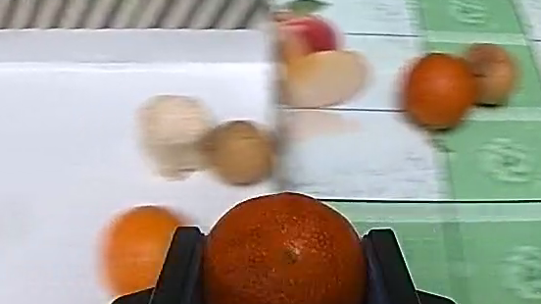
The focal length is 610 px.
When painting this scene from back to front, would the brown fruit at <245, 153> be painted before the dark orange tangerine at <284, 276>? yes
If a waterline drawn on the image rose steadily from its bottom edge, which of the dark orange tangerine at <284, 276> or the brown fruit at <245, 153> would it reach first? the dark orange tangerine
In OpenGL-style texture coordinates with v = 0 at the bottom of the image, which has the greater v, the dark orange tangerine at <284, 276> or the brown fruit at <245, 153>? the brown fruit
